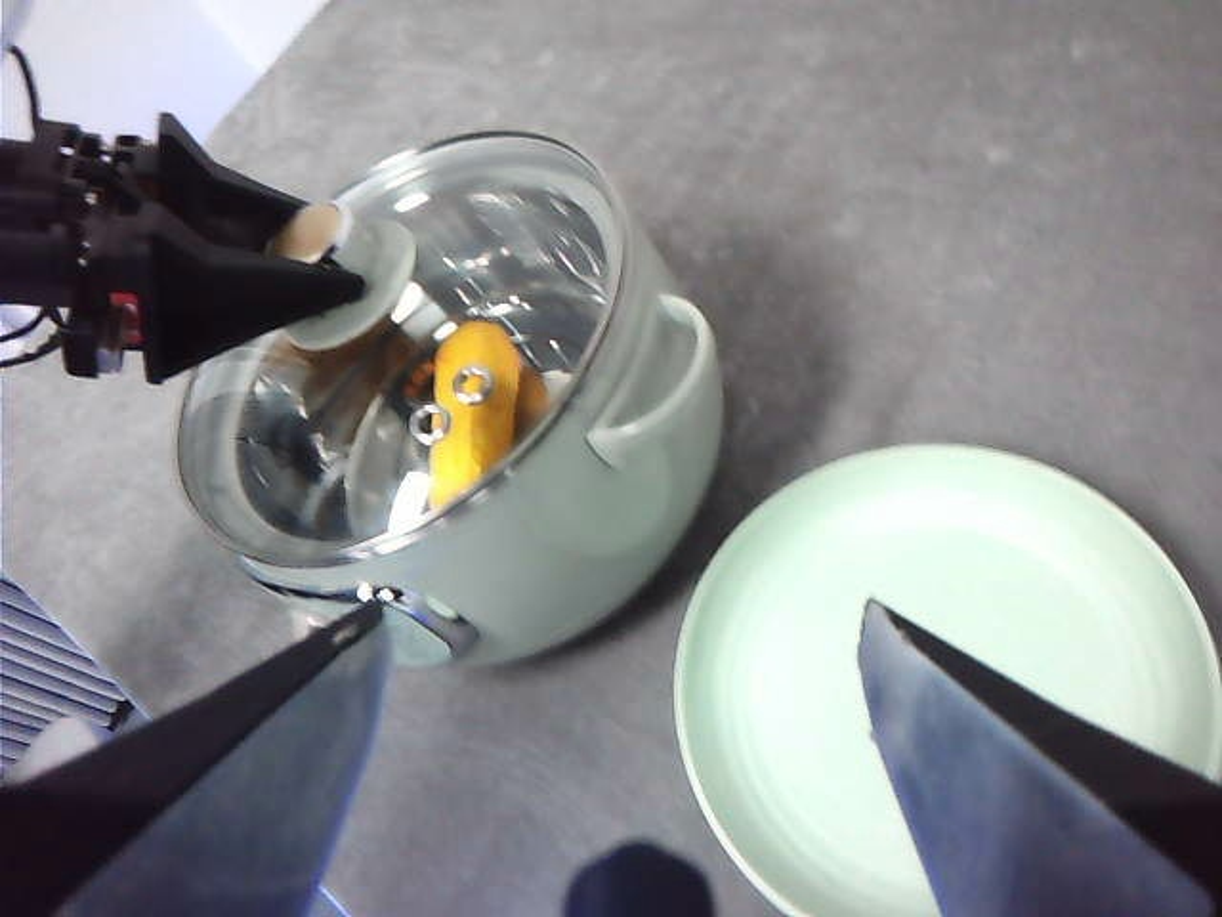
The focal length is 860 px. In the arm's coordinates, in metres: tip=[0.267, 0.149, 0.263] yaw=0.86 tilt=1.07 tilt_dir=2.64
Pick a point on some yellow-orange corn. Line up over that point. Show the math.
Yellow-orange corn: at (472, 405)
Going straight down, the gripper lands: below the image
Error right in the image ≈ -0.140 m
Error up in the image ≈ 0.217 m
Image right, in the arm's axes = (cos(yaw), sin(yaw)) = (cos(0.86), sin(0.86)) = (0.652, 0.758)
Image up, in the arm's axes = (-sin(yaw), cos(yaw)) = (-0.758, 0.652)
Move = error right * image right + error up * image up = -0.140 * (0.652, 0.758) + 0.217 * (-0.758, 0.652) = (-0.256, 0.035) m
Target = tip + move = (0.267, 0.149) + (-0.256, 0.035) = (0.011, 0.184) m
Length of the move = sqrt((-0.256)^2 + 0.035^2) = 0.258 m
Lined up to begin with (within 0.02 m)? 0.258 >= 0.02, so no
